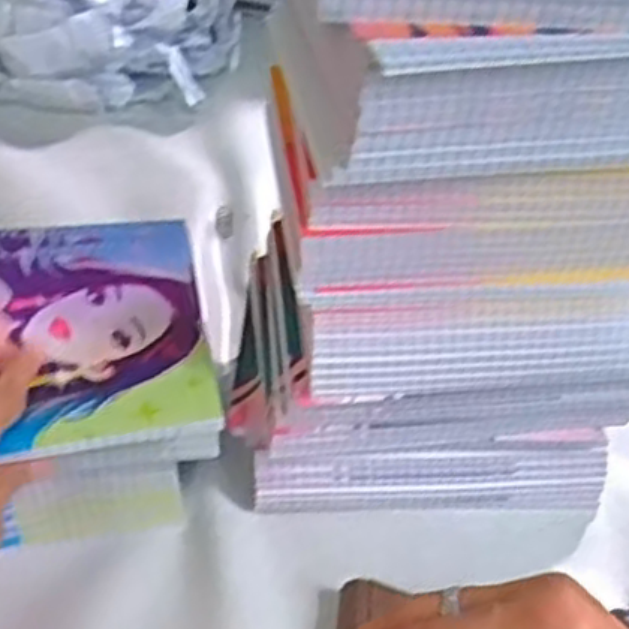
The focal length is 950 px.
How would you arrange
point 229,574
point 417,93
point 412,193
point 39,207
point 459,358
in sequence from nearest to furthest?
point 417,93 → point 412,193 → point 459,358 → point 229,574 → point 39,207

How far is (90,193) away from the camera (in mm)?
764

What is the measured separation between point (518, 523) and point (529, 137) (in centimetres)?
25.0

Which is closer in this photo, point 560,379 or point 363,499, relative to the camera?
point 560,379

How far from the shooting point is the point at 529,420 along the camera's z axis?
1.634ft

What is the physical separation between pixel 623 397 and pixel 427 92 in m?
0.217

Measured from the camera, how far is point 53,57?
31.74 inches

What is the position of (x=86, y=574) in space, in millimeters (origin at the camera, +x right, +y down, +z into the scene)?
(-116, 133, 492)

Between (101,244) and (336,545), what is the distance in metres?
0.213

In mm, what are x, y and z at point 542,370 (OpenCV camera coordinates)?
(111, 28, 451)

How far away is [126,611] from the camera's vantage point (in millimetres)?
474

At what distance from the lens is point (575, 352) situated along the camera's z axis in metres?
0.443

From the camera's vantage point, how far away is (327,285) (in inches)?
16.30

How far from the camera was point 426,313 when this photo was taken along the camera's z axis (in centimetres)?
42.6

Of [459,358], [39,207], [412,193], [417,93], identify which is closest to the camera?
[417,93]

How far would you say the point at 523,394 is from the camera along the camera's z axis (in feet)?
1.541

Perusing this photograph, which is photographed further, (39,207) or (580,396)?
(39,207)

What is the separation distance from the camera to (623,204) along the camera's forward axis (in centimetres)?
40.8

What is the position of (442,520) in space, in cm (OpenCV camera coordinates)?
(7.3, 11.8, 53.1)

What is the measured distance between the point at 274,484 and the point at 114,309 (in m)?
0.126

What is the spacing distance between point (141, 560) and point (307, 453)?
103mm

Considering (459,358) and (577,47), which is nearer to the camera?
(577,47)

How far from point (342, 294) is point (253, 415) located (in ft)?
0.403
